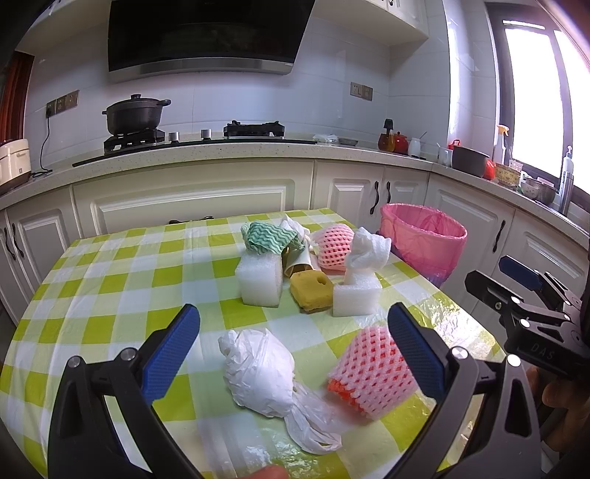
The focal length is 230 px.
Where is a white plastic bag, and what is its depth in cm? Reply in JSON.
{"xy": [259, 364], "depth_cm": 16.4}
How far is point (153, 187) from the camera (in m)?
0.506
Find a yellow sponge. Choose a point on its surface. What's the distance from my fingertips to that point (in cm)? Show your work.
Where the fingertips would meet: at (293, 302), depth ≈ 13.1 cm
Yellow sponge: at (312, 288), depth ≈ 30.9 cm
Forward = object depth - fingertip depth = 30.9 - 13.1 = 17.8 cm
Right of the fingertips ≈ 2.6 cm
Down from the fingertips ≈ 2.8 cm
Total distance = √(forward² + right² + down²) = √(17.8² + 2.6² + 2.8²) = 18.2 cm
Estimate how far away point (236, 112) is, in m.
0.980
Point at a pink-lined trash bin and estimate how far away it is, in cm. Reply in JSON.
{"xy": [429, 240], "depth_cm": 41.4}
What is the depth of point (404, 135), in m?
1.181
